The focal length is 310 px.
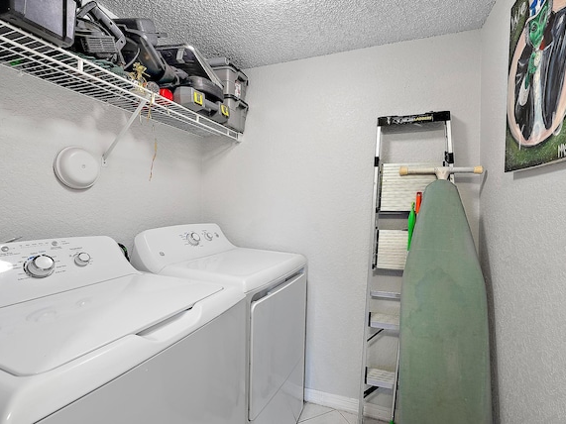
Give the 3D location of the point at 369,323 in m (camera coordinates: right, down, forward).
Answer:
(0.49, 0.63, 1.75)

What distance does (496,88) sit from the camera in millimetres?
1434

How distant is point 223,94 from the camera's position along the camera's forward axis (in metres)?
1.90

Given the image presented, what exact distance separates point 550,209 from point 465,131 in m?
0.95

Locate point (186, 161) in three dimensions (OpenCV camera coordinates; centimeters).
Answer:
(-68, -35, 219)

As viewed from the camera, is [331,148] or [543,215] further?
[331,148]

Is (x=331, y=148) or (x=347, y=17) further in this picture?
(x=331, y=148)

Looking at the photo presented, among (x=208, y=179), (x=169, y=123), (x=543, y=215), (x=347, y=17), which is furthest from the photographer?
(x=208, y=179)

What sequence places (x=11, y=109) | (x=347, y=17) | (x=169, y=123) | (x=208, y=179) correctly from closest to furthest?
(x=11, y=109)
(x=347, y=17)
(x=169, y=123)
(x=208, y=179)

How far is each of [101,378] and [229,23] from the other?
172cm

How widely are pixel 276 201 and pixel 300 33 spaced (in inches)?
40.7

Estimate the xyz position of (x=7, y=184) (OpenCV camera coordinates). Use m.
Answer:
(-1.07, -0.11, 1.21)

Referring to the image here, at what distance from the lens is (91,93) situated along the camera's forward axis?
1424 millimetres

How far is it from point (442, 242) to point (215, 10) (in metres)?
1.60

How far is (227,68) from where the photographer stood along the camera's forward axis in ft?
6.24

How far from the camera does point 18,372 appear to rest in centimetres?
61

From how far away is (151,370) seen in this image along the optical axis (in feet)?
2.62

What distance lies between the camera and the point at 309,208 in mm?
2060

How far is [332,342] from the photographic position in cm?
201

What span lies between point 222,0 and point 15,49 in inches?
35.6

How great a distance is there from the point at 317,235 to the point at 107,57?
144 cm

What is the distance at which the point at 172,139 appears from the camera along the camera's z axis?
6.71 feet

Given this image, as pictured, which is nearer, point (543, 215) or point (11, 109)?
point (543, 215)
